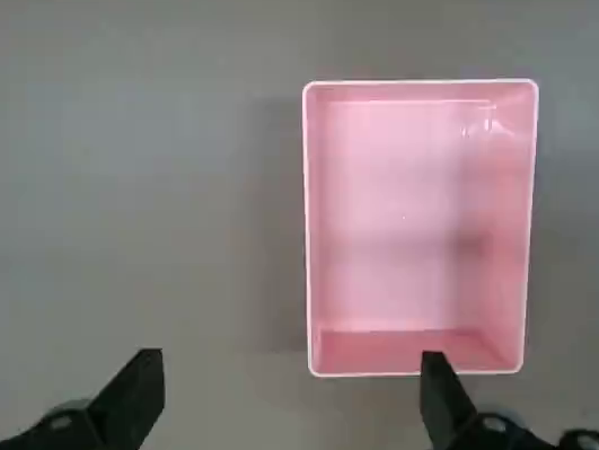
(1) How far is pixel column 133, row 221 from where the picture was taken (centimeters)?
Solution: I'd say 57.4 centimeters.
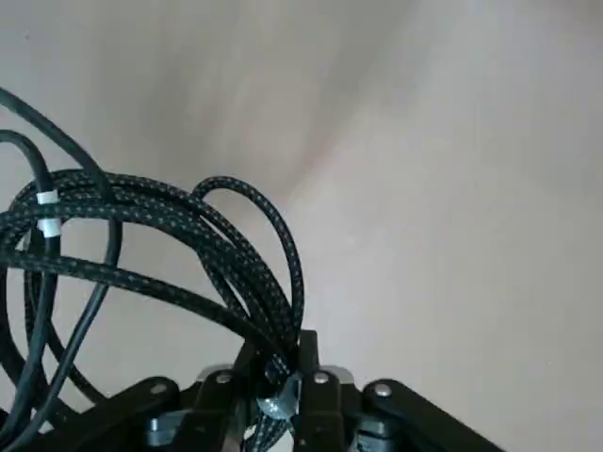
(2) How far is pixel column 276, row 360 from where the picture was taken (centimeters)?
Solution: I'd say 13.5 centimeters.
